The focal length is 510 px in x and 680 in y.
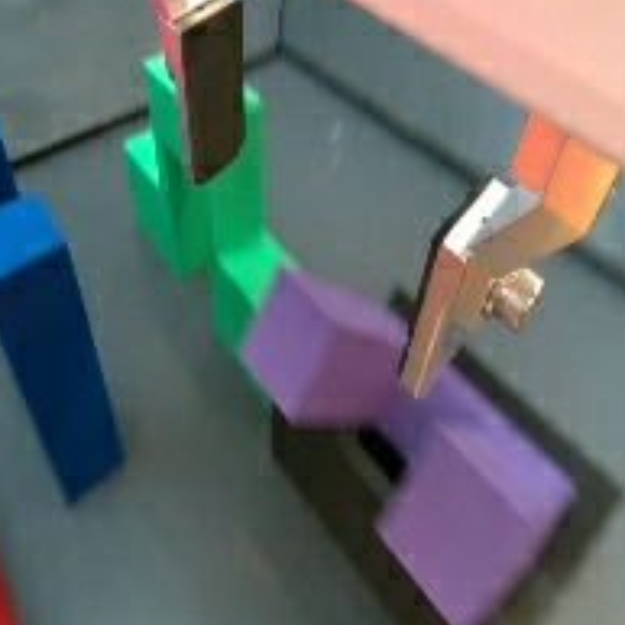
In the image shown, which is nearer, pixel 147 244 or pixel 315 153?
pixel 147 244

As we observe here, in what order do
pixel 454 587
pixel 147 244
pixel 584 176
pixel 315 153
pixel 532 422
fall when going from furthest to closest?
pixel 315 153, pixel 147 244, pixel 532 422, pixel 454 587, pixel 584 176

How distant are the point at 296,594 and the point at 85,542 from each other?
9.4 cm

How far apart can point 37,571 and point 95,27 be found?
0.330m

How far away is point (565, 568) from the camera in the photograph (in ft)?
0.690

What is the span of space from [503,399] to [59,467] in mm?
196

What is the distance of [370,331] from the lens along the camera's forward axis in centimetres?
18.5

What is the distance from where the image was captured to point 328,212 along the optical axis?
0.364m

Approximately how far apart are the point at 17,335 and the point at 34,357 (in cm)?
1.0

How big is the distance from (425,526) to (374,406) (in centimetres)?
7.3

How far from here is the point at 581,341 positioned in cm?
30.5

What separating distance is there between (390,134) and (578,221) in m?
0.355

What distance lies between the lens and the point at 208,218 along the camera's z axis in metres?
0.250

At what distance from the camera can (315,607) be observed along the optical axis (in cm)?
20.6

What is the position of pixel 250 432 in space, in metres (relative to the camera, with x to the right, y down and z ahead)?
(-0.031, 0.045, 0.253)

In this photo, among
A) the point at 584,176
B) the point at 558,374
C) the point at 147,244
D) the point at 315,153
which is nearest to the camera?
the point at 584,176

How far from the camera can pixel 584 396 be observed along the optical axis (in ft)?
0.920

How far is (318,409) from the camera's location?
0.182 meters

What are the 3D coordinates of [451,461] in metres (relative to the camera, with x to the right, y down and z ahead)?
(0.038, 0.031, 0.140)

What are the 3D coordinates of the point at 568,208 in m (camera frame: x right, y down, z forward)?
(0.044, -0.013, 0.091)

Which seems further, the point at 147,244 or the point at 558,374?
the point at 147,244

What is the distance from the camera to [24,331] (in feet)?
0.565

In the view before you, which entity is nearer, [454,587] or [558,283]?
[454,587]
